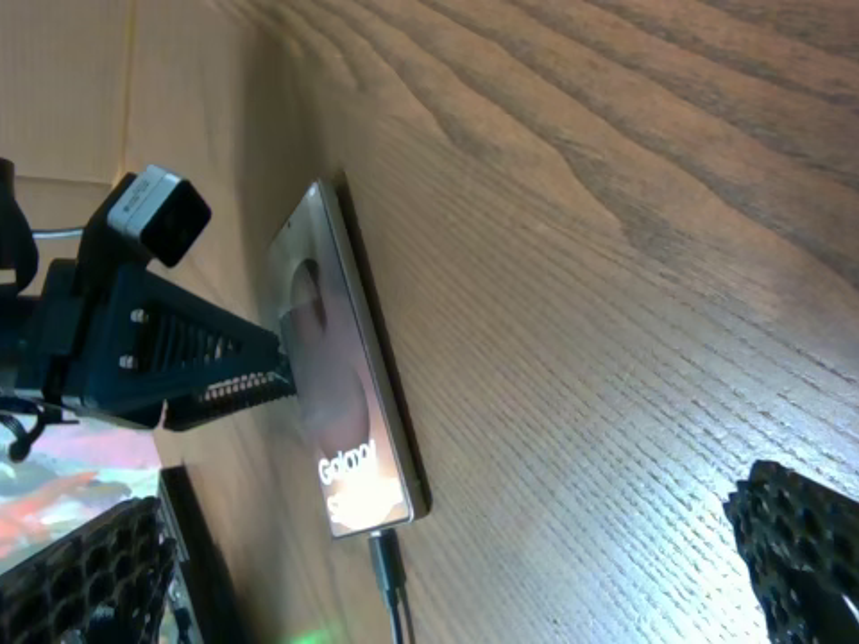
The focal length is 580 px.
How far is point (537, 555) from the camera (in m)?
0.19
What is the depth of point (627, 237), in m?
0.16
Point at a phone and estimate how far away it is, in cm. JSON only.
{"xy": [348, 405], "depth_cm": 26.3}
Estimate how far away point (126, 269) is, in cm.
25.7
